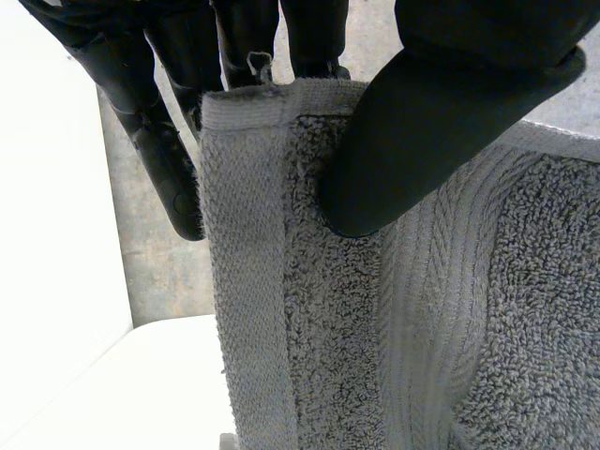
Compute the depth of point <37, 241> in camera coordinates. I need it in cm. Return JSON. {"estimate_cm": 46.4}
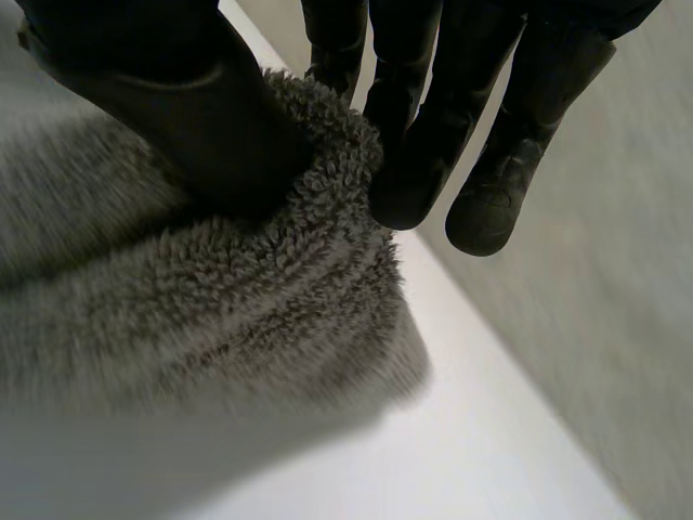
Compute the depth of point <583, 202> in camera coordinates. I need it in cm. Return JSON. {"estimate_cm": 56.0}
